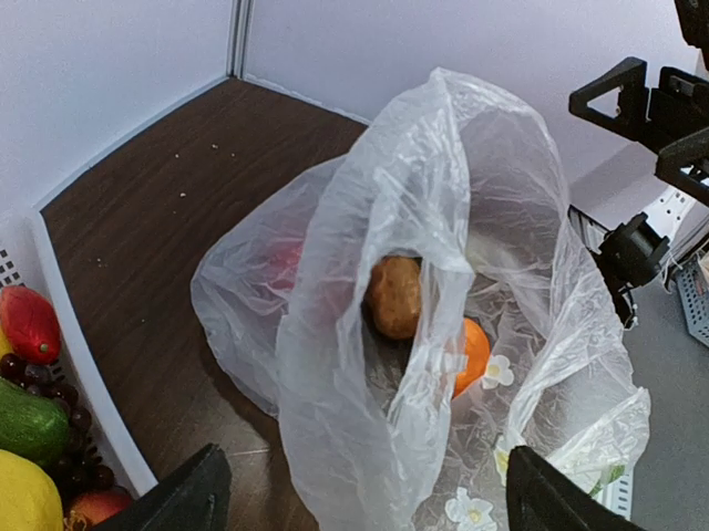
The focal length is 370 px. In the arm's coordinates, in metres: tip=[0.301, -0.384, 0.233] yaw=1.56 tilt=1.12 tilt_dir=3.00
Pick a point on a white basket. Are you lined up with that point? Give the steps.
White basket: pixel (119, 456)
Spot straight below the gripper: (299, 508)
Error right in the picture ≈ -0.117 m
Error up in the picture ≈ 0.006 m
Picture right, in the arm's axes = (cos(yaw), sin(yaw)) = (cos(1.56), sin(1.56)) = (0.011, 1.000)
Picture up, in the arm's axes = (-sin(yaw), cos(yaw)) = (-1.000, 0.011)
Move = error right × picture right + error up × picture up = -0.117 × (0.011, 1.000) + 0.006 × (-1.000, 0.011) = (-0.007, -0.117) m
New position = tip + move = (0.301, -0.384) + (-0.007, -0.117) = (0.294, -0.501) m
Distance to move = √((-0.007)² + (-0.117)²) = 0.117 m
Lined up (within 0.02 m)? 0.117 ≥ 0.02, so no
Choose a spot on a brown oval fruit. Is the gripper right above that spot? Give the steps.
Brown oval fruit: pixel (392, 298)
Spot straight below the gripper: (299, 508)
Error right in the picture ≈ 0.069 m
Error up in the picture ≈ 0.193 m
Picture right, in the arm's axes = (cos(yaw), sin(yaw)) = (cos(1.56), sin(1.56)) = (0.011, 1.000)
Picture up, in the arm's axes = (-sin(yaw), cos(yaw)) = (-1.000, 0.011)
Move = error right × picture right + error up × picture up = 0.069 × (0.011, 1.000) + 0.193 × (-1.000, 0.011) = (-0.192, 0.071) m
New position = tip + move = (0.301, -0.384) + (-0.192, 0.071) = (0.109, -0.313) m
Distance to move = √((-0.192)² + 0.071²) = 0.205 m
Lined up (within 0.02 m)? 0.205 ≥ 0.02, so no
